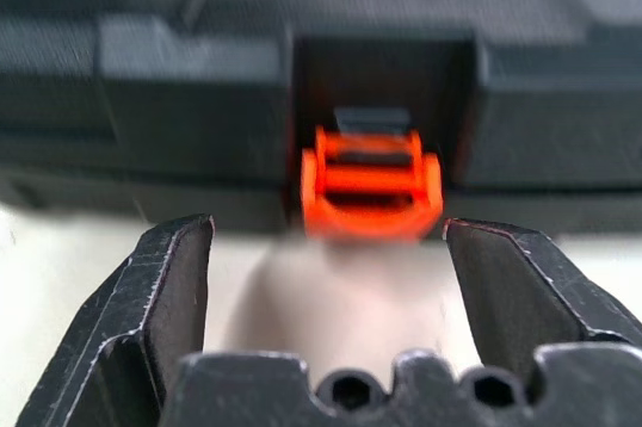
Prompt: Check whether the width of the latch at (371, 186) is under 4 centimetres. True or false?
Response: True.

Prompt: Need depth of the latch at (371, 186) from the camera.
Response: Approx. 10 centimetres.

